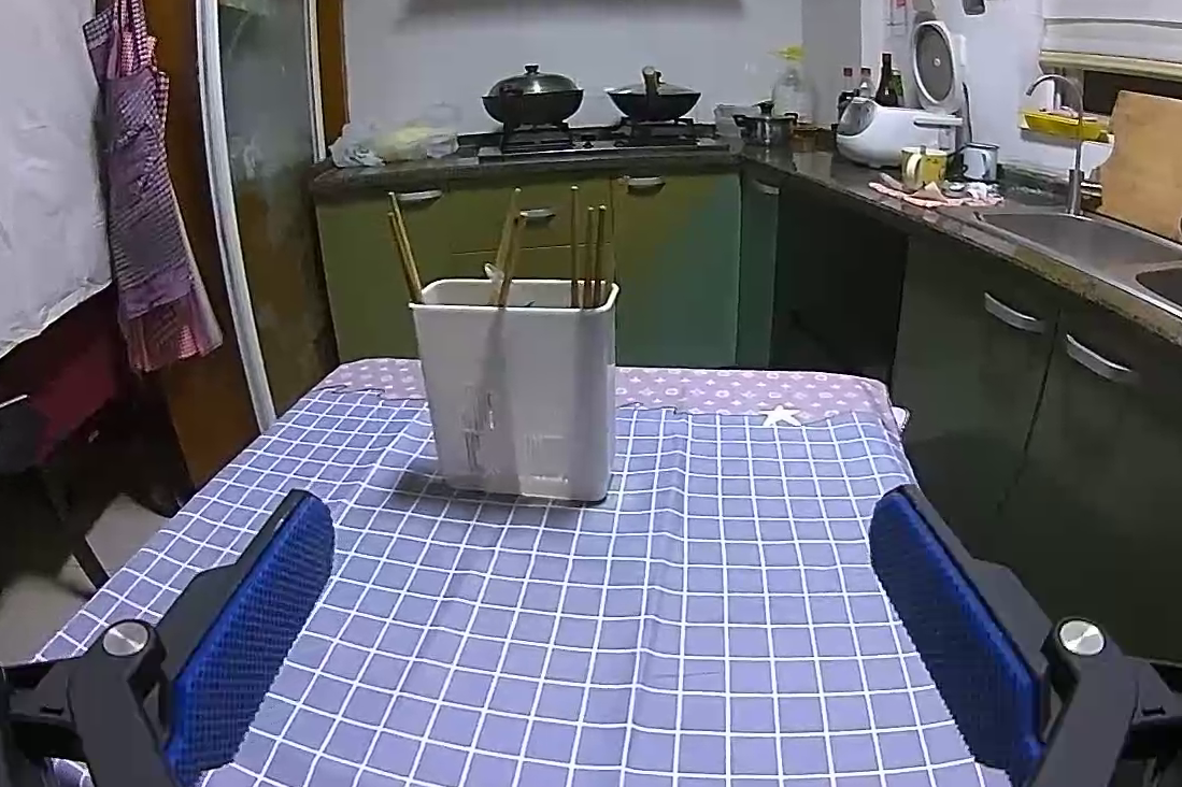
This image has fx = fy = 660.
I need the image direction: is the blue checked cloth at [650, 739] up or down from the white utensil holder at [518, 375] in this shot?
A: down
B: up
A
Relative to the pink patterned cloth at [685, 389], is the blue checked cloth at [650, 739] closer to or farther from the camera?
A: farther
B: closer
B
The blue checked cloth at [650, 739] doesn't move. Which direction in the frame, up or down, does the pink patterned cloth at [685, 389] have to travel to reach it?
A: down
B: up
A
